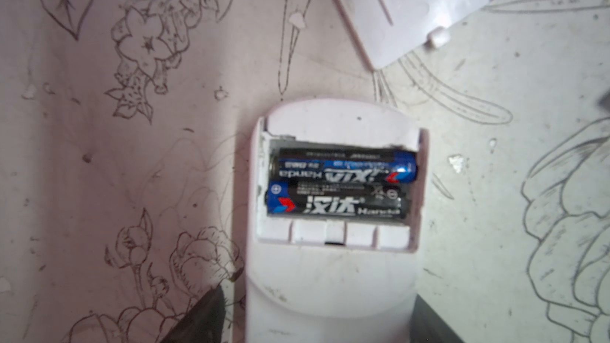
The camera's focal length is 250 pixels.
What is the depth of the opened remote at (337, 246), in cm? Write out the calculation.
Physical size ≈ 5.3 cm
Edges: (246, 242), (418, 250)
Size in the image = sqrt((418 - 246)^2 + (250 - 242)^2) = 172 px
Distance = focal length * physical size / size in the image = 250 * 5.3 / 172 = 7.7 cm
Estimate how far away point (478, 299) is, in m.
0.096
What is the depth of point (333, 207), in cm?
7.8
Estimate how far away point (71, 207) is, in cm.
9.4
